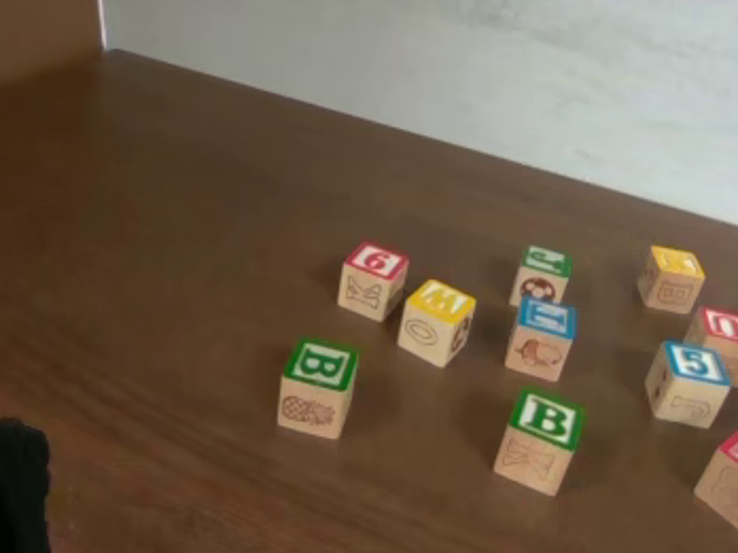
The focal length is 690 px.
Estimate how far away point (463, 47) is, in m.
0.61
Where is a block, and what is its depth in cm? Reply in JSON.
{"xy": [539, 443], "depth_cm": 29.8}
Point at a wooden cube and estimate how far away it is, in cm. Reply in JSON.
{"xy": [686, 380], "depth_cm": 34.9}
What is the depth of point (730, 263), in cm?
52.2
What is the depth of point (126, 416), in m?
0.31
